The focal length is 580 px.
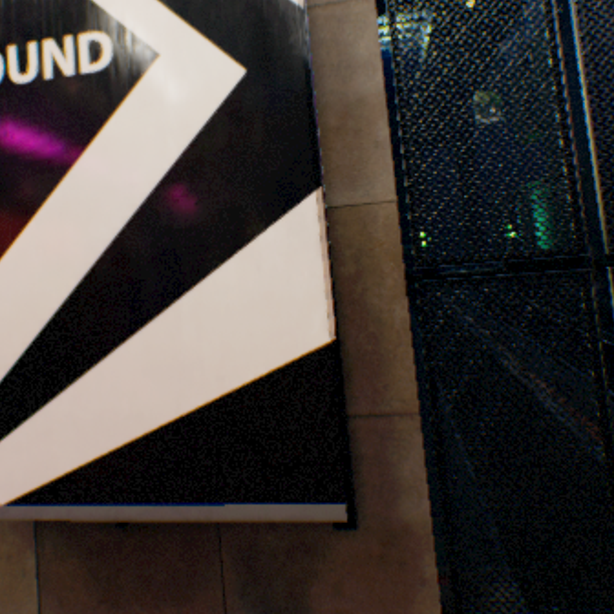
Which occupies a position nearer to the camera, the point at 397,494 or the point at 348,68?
the point at 348,68

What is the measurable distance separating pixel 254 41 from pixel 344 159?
117 centimetres

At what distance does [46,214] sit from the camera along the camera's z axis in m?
3.63

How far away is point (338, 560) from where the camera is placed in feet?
14.8

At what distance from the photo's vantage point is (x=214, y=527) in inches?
182

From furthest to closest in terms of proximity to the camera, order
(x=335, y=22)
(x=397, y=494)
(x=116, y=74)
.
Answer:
(x=397, y=494)
(x=335, y=22)
(x=116, y=74)

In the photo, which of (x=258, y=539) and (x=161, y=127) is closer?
(x=161, y=127)

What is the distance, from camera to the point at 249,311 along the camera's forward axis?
352 cm

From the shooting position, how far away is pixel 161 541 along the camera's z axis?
4.68 m

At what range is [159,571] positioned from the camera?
4.71 m

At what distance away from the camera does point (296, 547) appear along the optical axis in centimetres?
454

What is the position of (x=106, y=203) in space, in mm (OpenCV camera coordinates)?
(-1274, -666, 3565)

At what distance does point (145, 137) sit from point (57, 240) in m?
0.87

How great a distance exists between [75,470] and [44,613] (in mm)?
1815

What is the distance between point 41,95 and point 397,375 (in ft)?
10.1

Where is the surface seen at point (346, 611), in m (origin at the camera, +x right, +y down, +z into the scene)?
(0.24, 2.03, 4.54)

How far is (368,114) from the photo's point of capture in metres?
4.13

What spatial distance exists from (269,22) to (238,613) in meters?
4.10

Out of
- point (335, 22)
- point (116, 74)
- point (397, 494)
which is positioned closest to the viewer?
point (116, 74)

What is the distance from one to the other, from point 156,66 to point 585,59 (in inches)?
118

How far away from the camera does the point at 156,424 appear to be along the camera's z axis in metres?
3.67

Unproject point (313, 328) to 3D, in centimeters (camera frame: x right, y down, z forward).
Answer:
(2, 9, 348)
